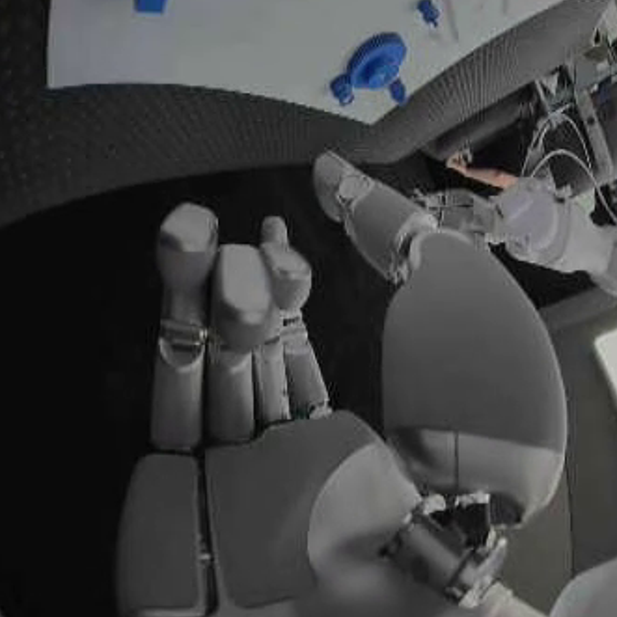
[request] Has the spot at (440, 69) got more than 10 cm of space between it and the camera? True or false?
[reply] true
[request] From this vantage point, how far off is the spot at (489, 114)? No need to be exact. Reply in plain English.
[reply] Somewhere near 113 cm.
[request] The spot at (202, 64) nearer to the lens than the spot at (181, 166)? True or false?
[reply] true
[request] What's the distance to the spot at (494, 36) from the camera position? No need to be exact. Reply in plain English.
[reply] I'd estimate 18 cm.
[request] Let me know whether the spot at (433, 97) is farther from the camera than 50 cm. True or false?
[reply] false
[request] How far do you reckon the spot at (440, 69) is from the spot at (181, 166)? No need to be exact. Reply in plain English.
[reply] Approximately 34 cm.
[request] is the spot at (407, 82) closer than 50 cm to the camera
True or false?
[reply] true
